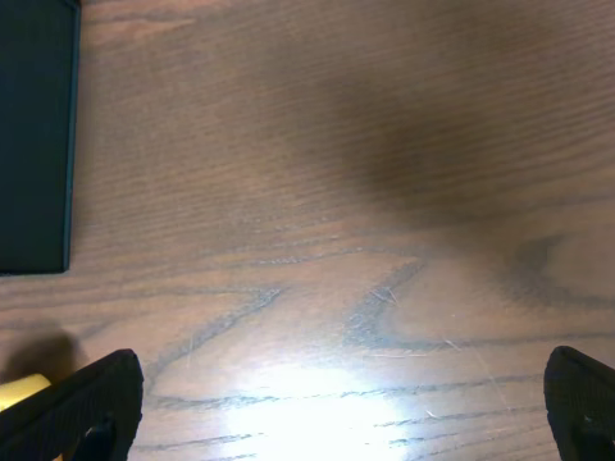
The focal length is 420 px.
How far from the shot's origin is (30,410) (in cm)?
7.1

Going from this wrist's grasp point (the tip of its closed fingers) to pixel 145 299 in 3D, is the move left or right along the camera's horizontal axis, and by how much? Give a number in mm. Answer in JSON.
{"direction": "left", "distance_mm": 106}

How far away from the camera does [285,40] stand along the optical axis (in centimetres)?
26.1

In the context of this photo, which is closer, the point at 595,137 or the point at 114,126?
the point at 595,137

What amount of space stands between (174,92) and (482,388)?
0.256 meters

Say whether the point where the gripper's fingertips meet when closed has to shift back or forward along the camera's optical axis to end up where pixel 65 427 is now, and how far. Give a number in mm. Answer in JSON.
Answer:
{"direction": "back", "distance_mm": 19}

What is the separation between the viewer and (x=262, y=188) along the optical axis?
0.837 ft

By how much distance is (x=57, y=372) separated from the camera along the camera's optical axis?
10.58 inches

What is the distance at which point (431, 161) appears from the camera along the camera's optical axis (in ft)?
0.780

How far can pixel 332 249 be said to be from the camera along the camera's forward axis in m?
0.244

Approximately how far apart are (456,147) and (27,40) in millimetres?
256

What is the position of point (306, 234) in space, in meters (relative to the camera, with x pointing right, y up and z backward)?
(0.000, -0.003, -0.248)

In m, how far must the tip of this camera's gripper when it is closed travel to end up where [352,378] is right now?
0.151

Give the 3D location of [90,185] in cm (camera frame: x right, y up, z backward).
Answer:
(-13.8, 2.9, -27.6)

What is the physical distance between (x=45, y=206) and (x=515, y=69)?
28.9 centimetres

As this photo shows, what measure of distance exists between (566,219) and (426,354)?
109mm

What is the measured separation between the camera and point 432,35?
0.244 meters

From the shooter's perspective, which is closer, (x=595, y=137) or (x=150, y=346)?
(x=595, y=137)

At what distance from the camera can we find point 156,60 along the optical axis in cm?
27.5

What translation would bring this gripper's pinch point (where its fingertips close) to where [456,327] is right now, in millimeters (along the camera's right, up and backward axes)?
(77, -20, -133)

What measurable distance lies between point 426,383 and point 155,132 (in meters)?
0.224

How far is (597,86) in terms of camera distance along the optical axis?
0.735 ft

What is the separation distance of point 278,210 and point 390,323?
93 millimetres

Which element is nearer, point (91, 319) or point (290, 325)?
point (290, 325)

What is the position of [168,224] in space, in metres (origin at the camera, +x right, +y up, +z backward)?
(-0.085, 0.004, -0.264)
